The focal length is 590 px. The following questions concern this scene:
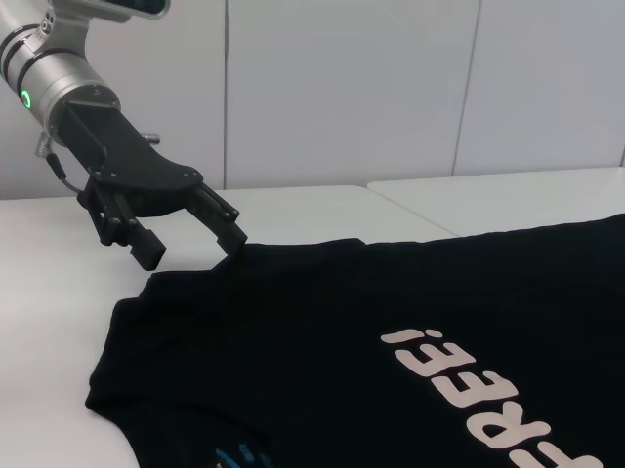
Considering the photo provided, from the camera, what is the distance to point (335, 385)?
0.393 meters

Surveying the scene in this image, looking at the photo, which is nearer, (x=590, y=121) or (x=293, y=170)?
(x=293, y=170)

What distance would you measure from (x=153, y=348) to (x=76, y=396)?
61 mm

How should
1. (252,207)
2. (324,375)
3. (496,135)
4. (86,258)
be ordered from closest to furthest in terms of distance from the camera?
(324,375) < (86,258) < (252,207) < (496,135)

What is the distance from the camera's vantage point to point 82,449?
0.323 metres

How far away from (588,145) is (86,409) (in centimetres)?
102.1

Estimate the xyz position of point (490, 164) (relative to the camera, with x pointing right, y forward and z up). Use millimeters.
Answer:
(299, 1032, 124)

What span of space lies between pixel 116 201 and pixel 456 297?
11.95 inches

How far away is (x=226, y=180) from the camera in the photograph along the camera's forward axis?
2.780ft

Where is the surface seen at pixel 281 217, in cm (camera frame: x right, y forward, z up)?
(-4.5, 73.0, 2.2)

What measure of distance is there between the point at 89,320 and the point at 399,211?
0.452m

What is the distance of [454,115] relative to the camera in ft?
3.162

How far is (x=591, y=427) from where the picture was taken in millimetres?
371

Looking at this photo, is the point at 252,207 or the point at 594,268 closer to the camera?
the point at 594,268

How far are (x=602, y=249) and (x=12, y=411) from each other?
2.041 feet

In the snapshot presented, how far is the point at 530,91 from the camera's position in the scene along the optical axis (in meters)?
1.006

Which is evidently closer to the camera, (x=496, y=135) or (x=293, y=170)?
(x=293, y=170)

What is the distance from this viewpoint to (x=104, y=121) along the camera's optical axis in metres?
0.457

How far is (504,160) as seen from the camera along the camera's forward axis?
104.1cm

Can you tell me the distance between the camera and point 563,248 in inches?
27.10

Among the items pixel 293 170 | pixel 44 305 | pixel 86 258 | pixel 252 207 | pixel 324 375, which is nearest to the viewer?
pixel 324 375

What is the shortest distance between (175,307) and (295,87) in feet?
1.526

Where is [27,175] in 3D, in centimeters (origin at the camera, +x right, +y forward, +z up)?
(-36.1, 74.2, 7.5)
